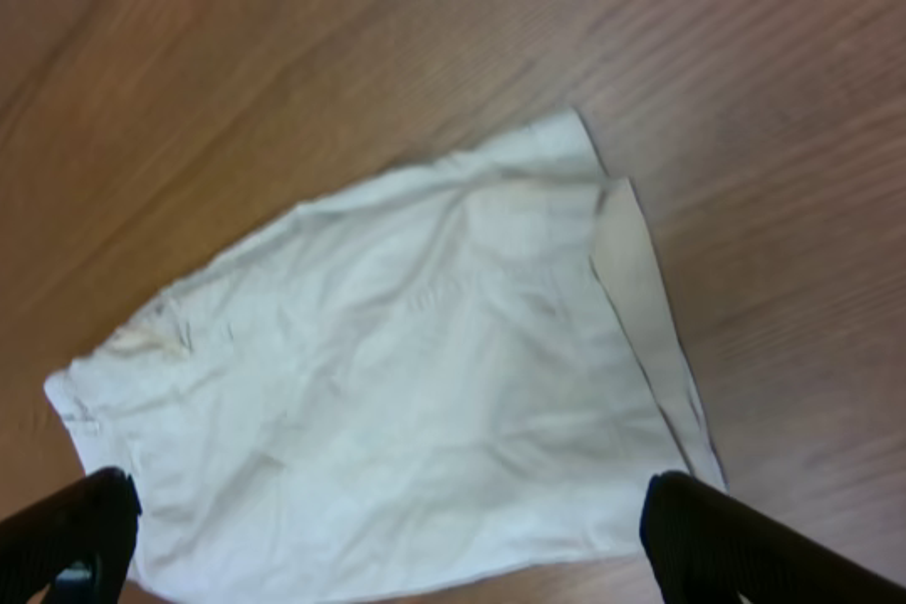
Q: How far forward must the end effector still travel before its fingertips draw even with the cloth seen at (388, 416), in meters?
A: Projected onto the approach axis, the distance from the fingertips to the cloth seen at (388, 416) comes to 0.24 meters.
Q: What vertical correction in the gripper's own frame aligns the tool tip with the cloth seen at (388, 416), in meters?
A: The gripper's vertical error to the cloth seen at (388, 416), expressed in its own frame, is 0.16 meters down.
